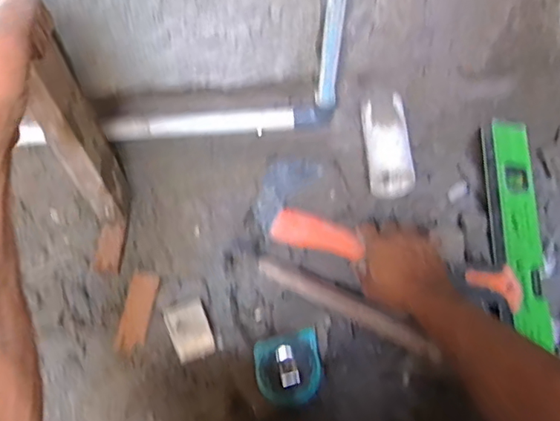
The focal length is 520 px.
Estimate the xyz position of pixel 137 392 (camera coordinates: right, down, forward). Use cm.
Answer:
(-18.4, 23.5, 67.7)

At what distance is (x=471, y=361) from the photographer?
47.2 cm

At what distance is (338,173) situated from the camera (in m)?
0.755

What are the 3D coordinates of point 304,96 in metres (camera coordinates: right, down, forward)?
(0.036, -0.162, 0.751)

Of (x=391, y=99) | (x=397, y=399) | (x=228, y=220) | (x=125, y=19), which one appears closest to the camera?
(x=125, y=19)

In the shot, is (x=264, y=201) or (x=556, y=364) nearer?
(x=556, y=364)

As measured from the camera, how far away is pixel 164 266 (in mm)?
773

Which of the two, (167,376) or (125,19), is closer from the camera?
(125,19)

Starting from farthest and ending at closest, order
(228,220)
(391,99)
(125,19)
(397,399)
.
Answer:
(228,220) > (391,99) > (397,399) > (125,19)

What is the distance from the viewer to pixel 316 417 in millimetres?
674

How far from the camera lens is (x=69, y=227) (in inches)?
32.25

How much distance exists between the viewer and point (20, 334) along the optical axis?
33.7cm

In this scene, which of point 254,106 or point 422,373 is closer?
point 422,373

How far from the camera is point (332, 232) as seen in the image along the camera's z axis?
28.63 inches

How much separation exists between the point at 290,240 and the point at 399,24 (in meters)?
0.318

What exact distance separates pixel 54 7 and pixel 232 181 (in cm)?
34.8

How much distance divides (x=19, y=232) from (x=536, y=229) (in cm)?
75.5

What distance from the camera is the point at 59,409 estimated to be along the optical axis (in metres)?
0.674

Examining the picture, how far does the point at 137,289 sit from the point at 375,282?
13.44 inches

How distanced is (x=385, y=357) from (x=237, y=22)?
1.497 feet

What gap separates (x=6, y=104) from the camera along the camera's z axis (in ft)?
1.116

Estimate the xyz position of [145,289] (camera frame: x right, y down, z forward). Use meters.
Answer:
(-0.189, 0.112, 0.740)

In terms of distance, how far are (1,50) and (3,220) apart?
0.355 ft
